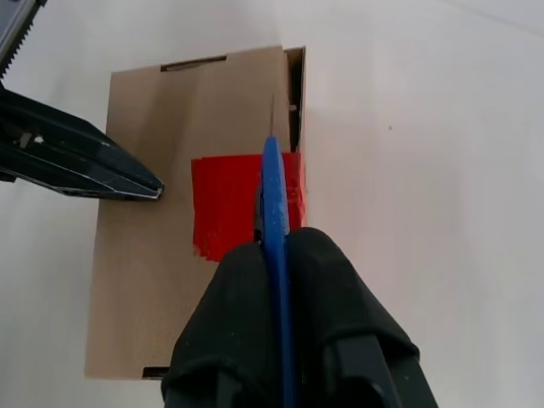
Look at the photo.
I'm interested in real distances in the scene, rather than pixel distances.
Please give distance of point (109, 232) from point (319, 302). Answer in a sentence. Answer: As the crow flies, point (109, 232) to point (319, 302) is 12.0 cm.
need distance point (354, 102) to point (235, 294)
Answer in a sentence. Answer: The Euclidean distance from point (354, 102) to point (235, 294) measures 21.2 cm.
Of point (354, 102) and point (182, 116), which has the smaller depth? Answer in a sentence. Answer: Of point (354, 102) and point (182, 116), the one in front from the camera's view is point (182, 116).
